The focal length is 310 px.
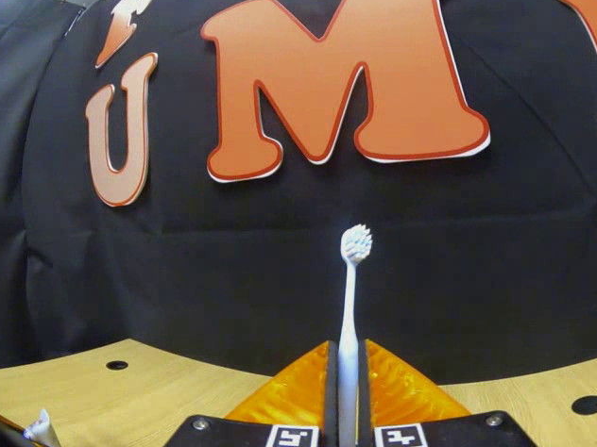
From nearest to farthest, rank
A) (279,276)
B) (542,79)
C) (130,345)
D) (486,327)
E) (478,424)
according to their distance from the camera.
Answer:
(478,424)
(542,79)
(486,327)
(279,276)
(130,345)

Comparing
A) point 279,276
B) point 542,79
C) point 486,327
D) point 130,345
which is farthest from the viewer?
point 130,345

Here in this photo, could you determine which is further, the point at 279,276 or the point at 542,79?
the point at 279,276

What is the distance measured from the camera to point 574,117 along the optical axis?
0.22 m

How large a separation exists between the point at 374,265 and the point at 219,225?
0.25m

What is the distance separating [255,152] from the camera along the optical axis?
16.11 inches

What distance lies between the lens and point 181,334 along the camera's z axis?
1.958 ft

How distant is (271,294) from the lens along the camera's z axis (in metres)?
0.46

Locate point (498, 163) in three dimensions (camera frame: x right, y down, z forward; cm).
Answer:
(22.6, -7.7, 28.4)

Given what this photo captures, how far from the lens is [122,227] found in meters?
0.61

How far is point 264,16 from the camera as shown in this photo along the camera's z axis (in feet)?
1.18

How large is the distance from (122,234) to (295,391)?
66.5 cm

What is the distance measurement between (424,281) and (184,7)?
71.9 centimetres

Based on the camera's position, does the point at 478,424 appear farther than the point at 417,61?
No

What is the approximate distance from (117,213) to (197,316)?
32.0 centimetres

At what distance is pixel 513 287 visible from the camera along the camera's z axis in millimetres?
306

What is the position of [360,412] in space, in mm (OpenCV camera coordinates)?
(16, 67, 76)

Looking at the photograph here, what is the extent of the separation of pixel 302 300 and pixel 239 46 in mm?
451

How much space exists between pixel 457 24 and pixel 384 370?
41.0 centimetres

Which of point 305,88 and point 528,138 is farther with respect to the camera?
point 305,88

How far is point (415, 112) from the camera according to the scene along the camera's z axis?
0.31m

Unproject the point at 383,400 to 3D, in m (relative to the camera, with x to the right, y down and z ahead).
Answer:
(0.026, 0.068, 0.083)

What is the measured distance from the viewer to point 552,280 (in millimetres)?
281
